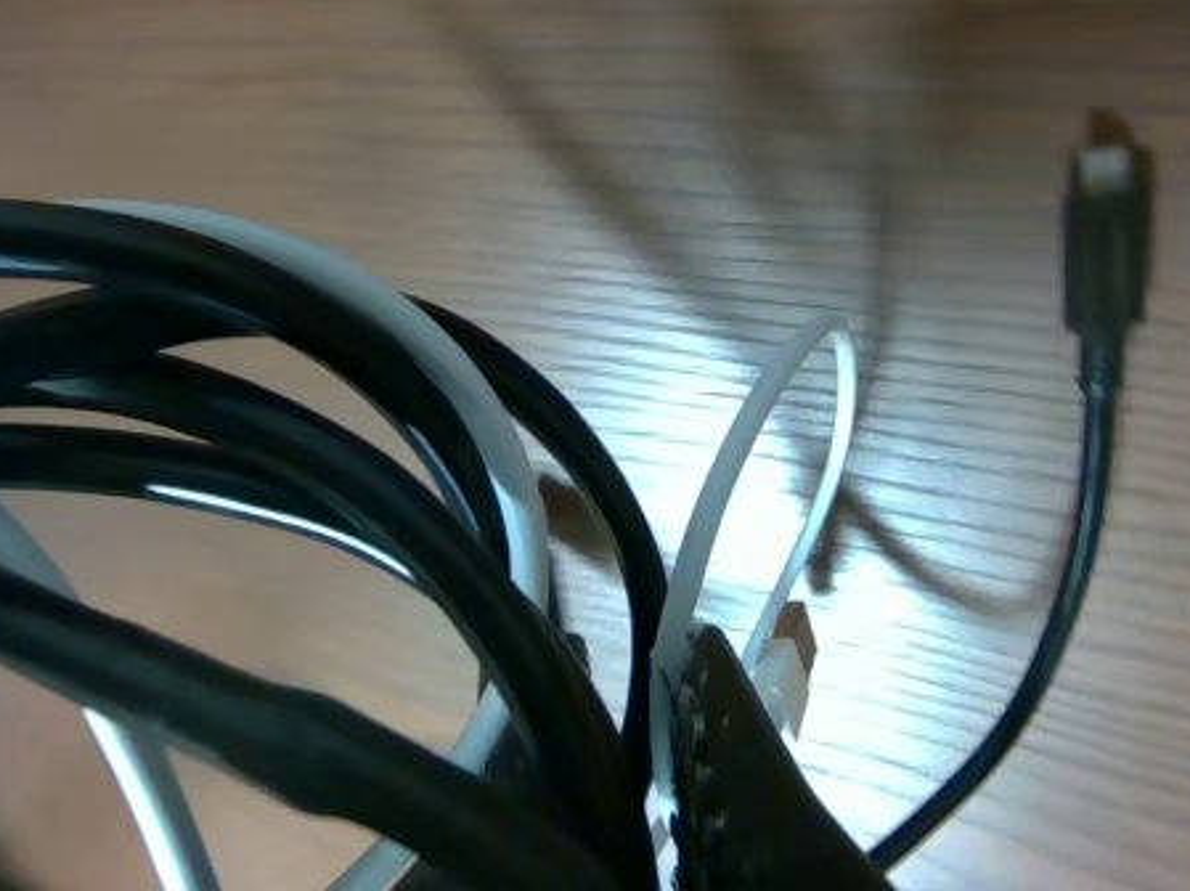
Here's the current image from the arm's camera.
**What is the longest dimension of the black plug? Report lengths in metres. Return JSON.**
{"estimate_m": 0.043}

